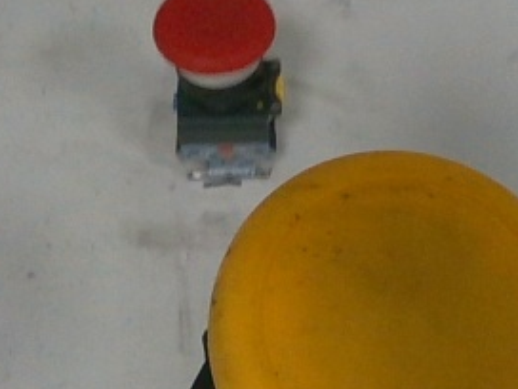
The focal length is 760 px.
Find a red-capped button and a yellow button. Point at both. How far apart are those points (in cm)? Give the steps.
Red-capped button: at (216, 27), depth ≈ 23.8 cm
Yellow button: at (402, 365), depth ≈ 6.6 cm
Difference in the image plane ≈ 6.4 cm
Depth difference = 23.8 - 6.6 = 17.2 cm
Distance = sqrt(difference in the image plane^2 + depth difference^2) = sqrt(6.4^2 + 17.2^2) = 18.4 cm
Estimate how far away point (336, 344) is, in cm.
6.6
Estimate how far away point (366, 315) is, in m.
0.07
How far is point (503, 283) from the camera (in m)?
0.07
